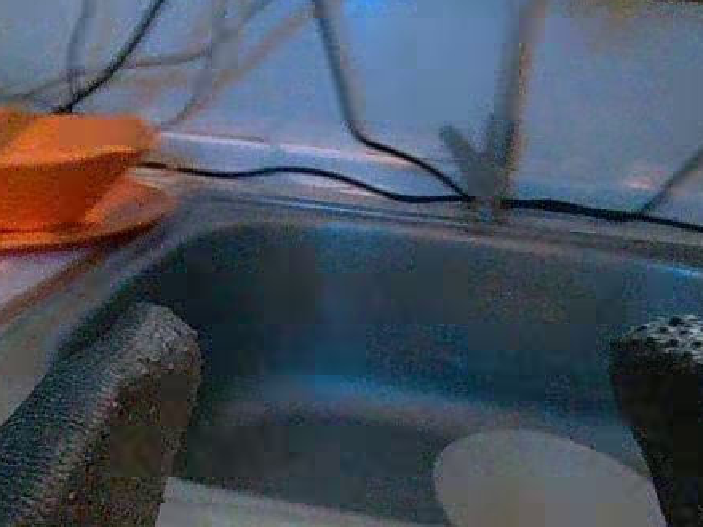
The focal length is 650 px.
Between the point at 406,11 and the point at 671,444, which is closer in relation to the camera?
the point at 671,444

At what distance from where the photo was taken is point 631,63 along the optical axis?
1.795 feet

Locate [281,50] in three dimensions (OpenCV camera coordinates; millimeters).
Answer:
(-60, -183, 561)

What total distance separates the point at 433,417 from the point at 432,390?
2.5 cm

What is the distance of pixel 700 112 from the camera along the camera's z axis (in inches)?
21.88

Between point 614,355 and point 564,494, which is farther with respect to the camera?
point 564,494

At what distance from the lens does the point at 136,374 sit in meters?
0.079

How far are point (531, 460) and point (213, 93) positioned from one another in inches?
16.20

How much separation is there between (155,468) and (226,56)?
53.3 cm

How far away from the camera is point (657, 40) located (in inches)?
21.15

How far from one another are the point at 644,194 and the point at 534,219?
0.110m

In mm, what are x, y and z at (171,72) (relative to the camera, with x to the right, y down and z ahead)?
(-159, -169, 578)

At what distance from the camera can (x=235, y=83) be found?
58.1 centimetres

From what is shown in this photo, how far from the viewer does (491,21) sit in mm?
533

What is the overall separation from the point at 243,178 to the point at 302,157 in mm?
59

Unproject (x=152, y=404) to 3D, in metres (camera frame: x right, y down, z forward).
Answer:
(-0.025, 0.018, 0.082)

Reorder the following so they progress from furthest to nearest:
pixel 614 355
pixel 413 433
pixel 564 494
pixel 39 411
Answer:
pixel 413 433, pixel 564 494, pixel 614 355, pixel 39 411

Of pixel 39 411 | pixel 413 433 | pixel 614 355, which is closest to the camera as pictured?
pixel 39 411

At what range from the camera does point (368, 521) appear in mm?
196

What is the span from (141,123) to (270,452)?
0.270m

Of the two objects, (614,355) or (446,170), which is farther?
(446,170)

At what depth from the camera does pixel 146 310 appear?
96mm

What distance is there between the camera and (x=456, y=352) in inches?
21.41
